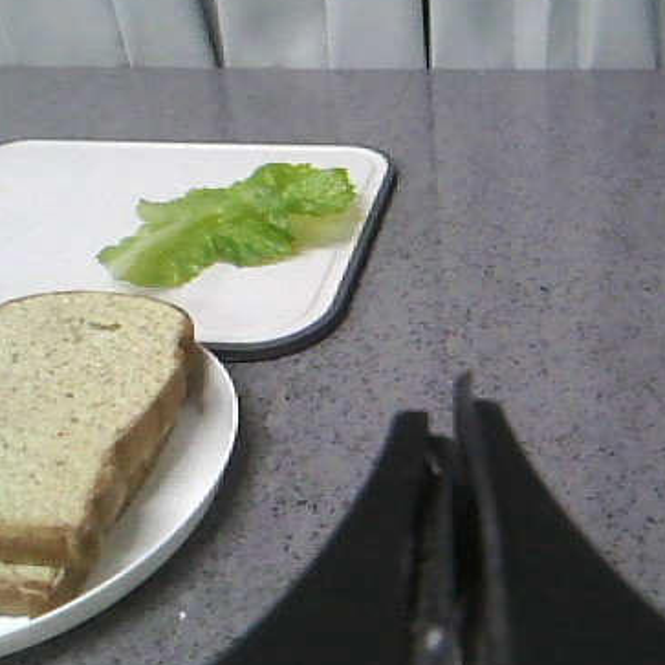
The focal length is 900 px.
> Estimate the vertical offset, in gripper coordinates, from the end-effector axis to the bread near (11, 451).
Down: 126 millimeters.
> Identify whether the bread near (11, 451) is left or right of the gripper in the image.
Left.
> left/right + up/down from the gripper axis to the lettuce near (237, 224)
Left: 120 millimeters / down: 111 millimeters.
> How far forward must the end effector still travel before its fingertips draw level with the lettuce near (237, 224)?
396 millimeters.
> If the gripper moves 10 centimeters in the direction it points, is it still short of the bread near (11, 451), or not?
Yep.
